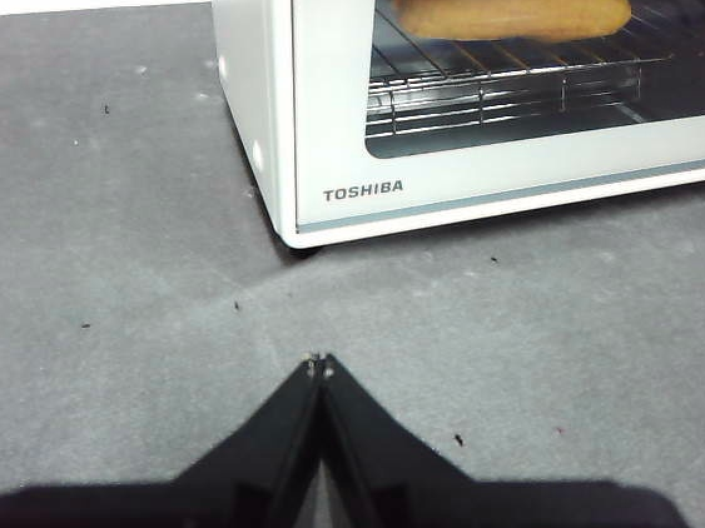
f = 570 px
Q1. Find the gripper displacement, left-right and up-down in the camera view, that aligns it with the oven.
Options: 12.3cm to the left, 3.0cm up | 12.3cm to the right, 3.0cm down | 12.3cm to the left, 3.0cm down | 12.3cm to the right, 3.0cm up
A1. 12.3cm to the right, 3.0cm up

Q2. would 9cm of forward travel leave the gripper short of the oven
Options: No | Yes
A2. Yes

